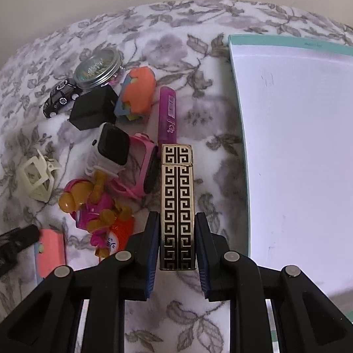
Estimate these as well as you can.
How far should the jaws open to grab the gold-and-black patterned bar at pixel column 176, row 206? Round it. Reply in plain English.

About 2 centimeters across.

